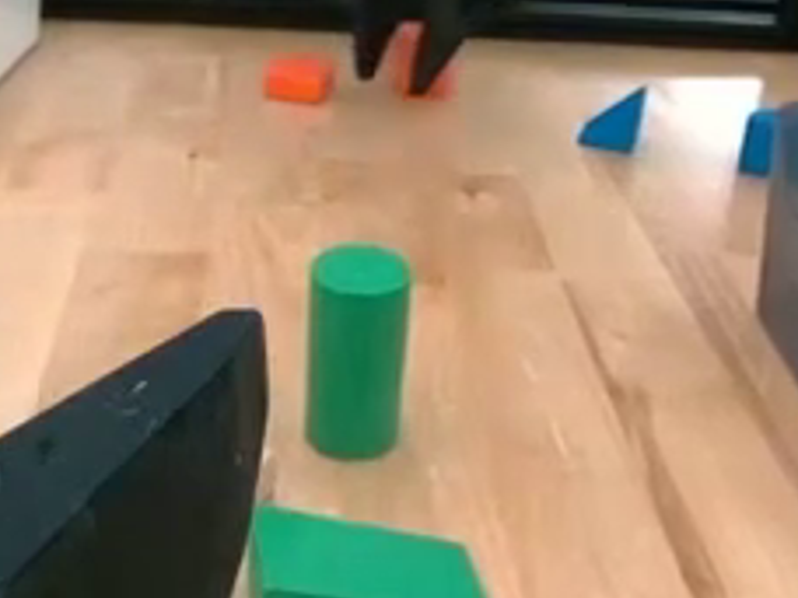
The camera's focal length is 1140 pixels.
in the picture, is the green wedge down or up relative to the green cylinder? down
Is the green cylinder narrow enough for a 40 mm grip? yes
